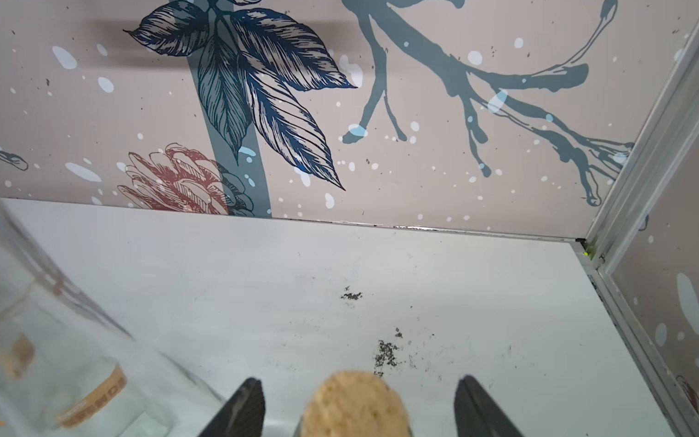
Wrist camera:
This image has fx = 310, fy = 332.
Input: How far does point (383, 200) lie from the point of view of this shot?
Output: 543 mm.
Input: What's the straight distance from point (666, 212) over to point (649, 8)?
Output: 233 mm.
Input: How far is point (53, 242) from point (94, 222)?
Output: 60 mm.
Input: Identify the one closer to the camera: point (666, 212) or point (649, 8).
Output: Point (649, 8).
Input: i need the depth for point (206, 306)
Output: 425 mm.
